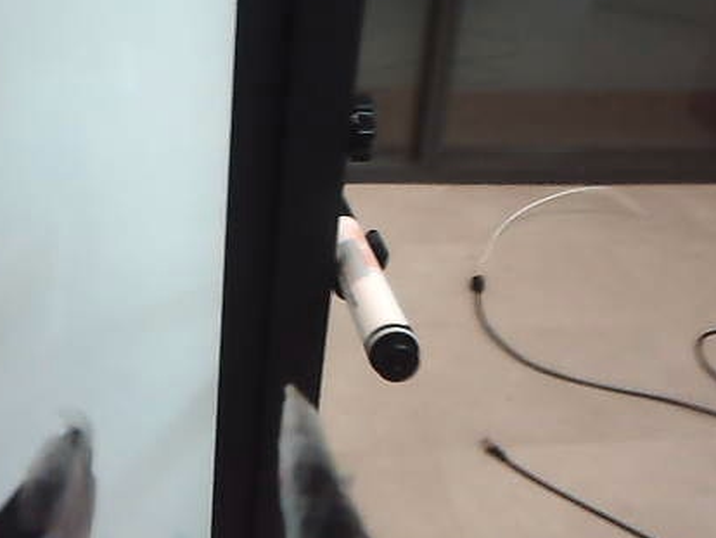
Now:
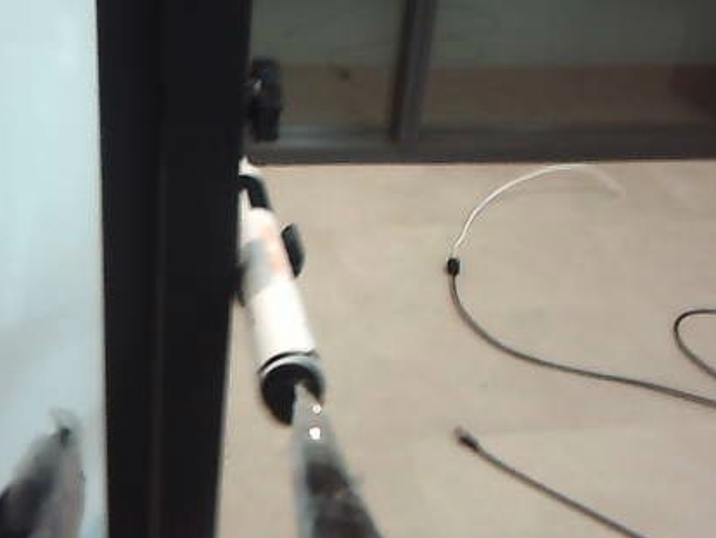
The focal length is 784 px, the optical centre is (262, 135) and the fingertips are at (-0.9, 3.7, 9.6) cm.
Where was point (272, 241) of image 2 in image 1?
[362, 241]
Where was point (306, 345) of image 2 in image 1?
[403, 320]
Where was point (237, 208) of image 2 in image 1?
[338, 213]
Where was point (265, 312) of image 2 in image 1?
[365, 294]
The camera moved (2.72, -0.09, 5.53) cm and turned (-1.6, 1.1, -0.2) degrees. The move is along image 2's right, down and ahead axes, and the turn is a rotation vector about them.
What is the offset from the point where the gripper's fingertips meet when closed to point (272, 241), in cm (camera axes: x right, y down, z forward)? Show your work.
Same point in image 1: (362, 241)
Lens distortion: small
Corrected for the turn = (362, 241) rotated by (1.6, -1.1, 0.2) degrees = (346, 219)
Disparity in x = 346 - 272 = 74 px
Pixels from centre = 346 - 262 = 84 px
Depth = (focal length * move right - pixels from centre * move ahead) / disparity = (784 * 2.72 - 84 * 5.53) / 74 = (2132.48 - 464.52) / 74 = 1667.96 / 74 = 22.5 cm
Right of the camera = (x - centre x) * depth / focal length = (272 - 262) * 22.5 / 784 = 0.3 cm
Down from the camera = (y - centre y) * depth / focal length = (241 - 135) * 22.5 / 784 = 3.0 cm
From the fingertips = (right, down, depth) - fingertips = (0.3, 3.0, 22.5) - (-0.9, 3.7, 9.6) = (1.2, -0.7, 12.9) cm
Is that point where the fingertips would close? no
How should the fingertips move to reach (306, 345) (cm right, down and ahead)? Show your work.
Same point in image 1: (403, 320)
Lens distortion: small
Corrected for the turn = (403, 320) rotated by (1.6, -1.1, 0.2) degrees = (386, 297)
Disparity in x = 386 - 306 = 80 px
Pixels from centre = 386 - 262 = 124 px
Depth = (focal length * move right - pixels from centre * move ahead) / disparity = (784 * 2.72 - 124 * 5.53) / 80 = (2132.48 - 685.72) / 80 = 1446.76 / 80 = 18.1 cm
Right of the camera = (x - centre x) * depth / focal length = (306 - 262) * 18.1 / 784 = 1.0 cm
Down from the camera = (y - centre y) * depth / focal length = (345 - 135) * 18.1 / 784 = 4.8 cm
From the fingertips = (right, down, depth) - fingertips = (1.0, 4.8, 18.1) - (-0.9, 3.7, 9.6) = (1.9, 1.1, 8.5) cm
Is that point where the fingertips would close? no
